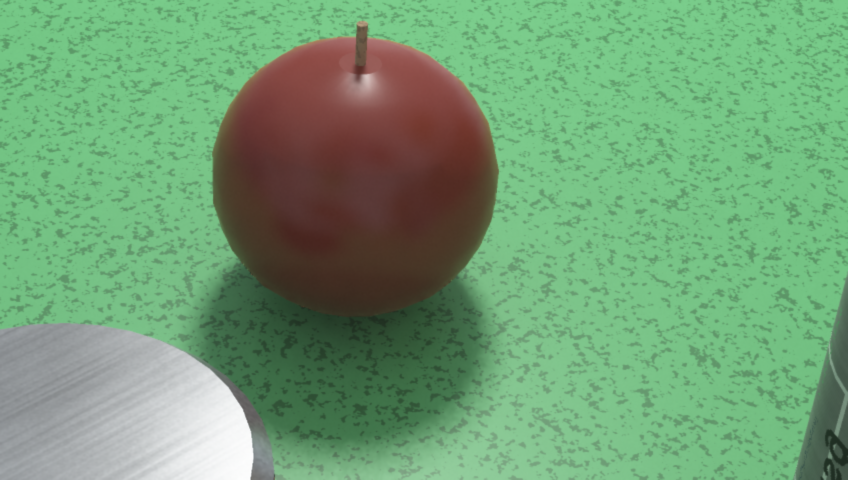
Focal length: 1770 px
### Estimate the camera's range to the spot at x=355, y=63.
I'd say 39.5 cm.

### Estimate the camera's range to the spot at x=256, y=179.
I'd say 38.8 cm.

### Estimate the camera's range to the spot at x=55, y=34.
I'd say 51.5 cm.

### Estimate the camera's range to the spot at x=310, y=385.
I'd say 40.1 cm.

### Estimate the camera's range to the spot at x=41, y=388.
I'd say 34.3 cm.

